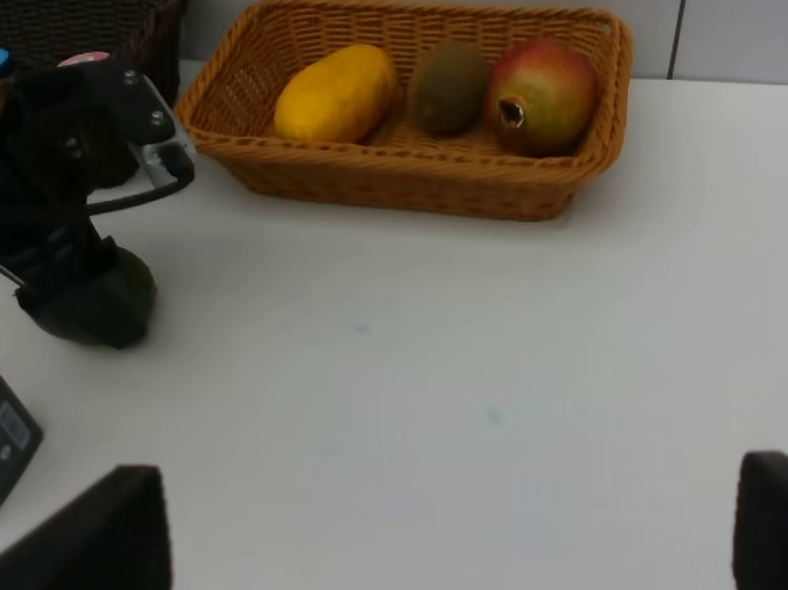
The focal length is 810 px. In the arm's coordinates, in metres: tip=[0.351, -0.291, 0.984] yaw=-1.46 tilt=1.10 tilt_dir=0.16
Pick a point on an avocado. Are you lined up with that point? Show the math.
Avocado: pixel (136, 285)
Where the gripper would land if lowered straight down: below the picture
Offset right in the picture ≈ -0.197 m
Offset up in the picture ≈ 0.270 m
Picture right, in the arm's axes = (cos(yaw), sin(yaw)) = (cos(-1.46), sin(-1.46)) = (0.111, -0.994)
Picture up, in the arm's axes = (-sin(yaw), cos(yaw)) = (0.994, 0.111)
Move = offset right · picture right + offset up · picture up = -0.197 · (0.111, -0.994) + 0.270 · (0.994, 0.111) = (0.247, 0.226) m
Goal = tip + move = (0.351, -0.291) + (0.247, 0.226) = (0.598, -0.065) m
Length of the move = √(0.247² + 0.226²) = 0.335 m
Lined up (within 0.02 m)? 0.335 ≥ 0.02, so no
